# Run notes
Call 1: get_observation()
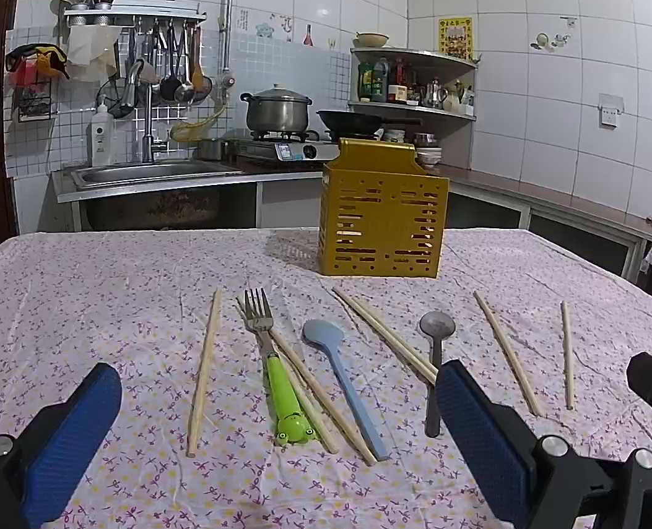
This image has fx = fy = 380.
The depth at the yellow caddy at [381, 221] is 0.45 m.
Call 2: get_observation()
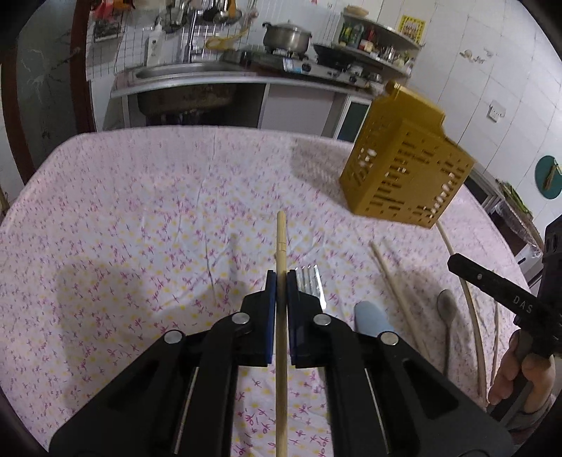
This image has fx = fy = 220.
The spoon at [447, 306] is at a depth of 0.18 m.
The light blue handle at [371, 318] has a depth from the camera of 0.16 m.
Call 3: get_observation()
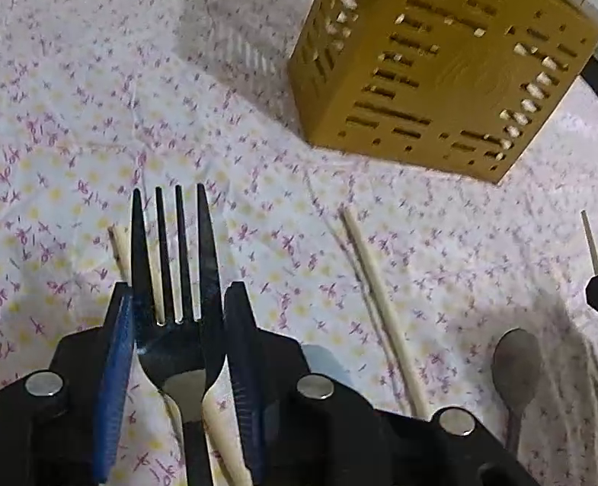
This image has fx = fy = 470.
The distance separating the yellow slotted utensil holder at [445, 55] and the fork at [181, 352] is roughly 0.19 m.
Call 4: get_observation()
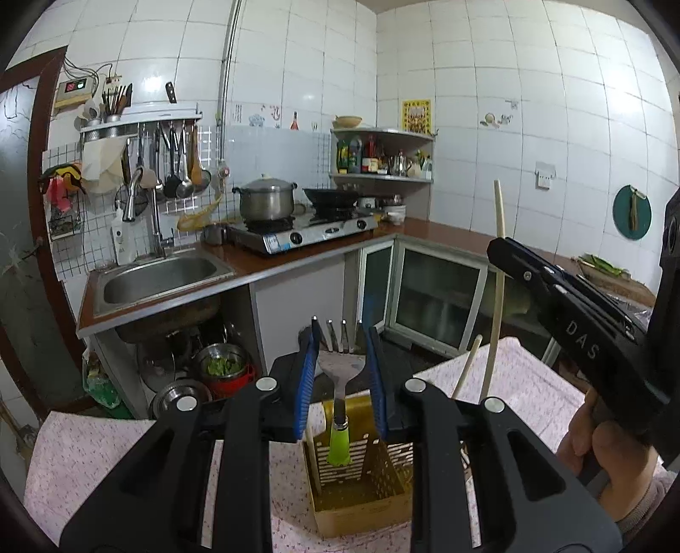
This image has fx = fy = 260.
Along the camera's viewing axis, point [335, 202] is 1.33 m out.
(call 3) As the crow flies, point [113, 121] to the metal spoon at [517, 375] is 0.24 m.
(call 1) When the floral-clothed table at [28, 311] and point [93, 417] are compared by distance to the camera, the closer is point [93, 417].
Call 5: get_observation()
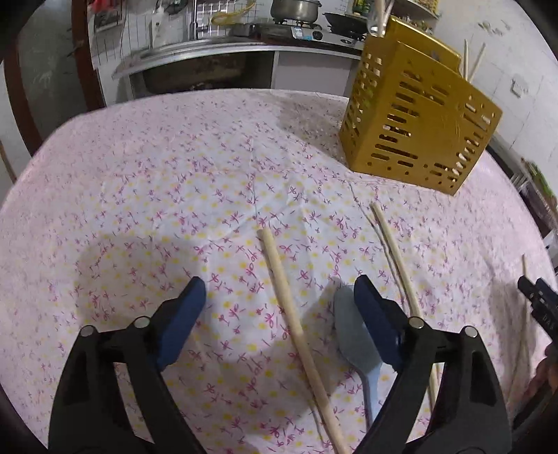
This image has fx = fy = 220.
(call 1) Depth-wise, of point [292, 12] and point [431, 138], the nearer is point [292, 12].
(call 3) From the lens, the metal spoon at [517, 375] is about 0.22 m away.
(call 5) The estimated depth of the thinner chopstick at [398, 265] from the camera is 0.14 m.
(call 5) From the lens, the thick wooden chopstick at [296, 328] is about 0.11 m away.
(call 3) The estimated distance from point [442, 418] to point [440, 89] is 0.20 m.
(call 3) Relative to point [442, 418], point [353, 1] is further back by 0.14 m.
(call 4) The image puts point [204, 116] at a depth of 1.01 m.
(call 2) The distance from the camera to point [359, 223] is 0.24 m.
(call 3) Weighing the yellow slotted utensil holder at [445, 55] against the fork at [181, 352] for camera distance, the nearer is the fork.
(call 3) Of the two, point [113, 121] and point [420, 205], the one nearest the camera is point [113, 121].
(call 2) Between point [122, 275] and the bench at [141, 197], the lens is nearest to point [122, 275].
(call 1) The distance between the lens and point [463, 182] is 1.59 m.
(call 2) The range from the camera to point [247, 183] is 0.24 m.
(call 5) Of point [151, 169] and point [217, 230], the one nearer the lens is point [217, 230].
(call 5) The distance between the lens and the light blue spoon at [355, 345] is 0.10 m.
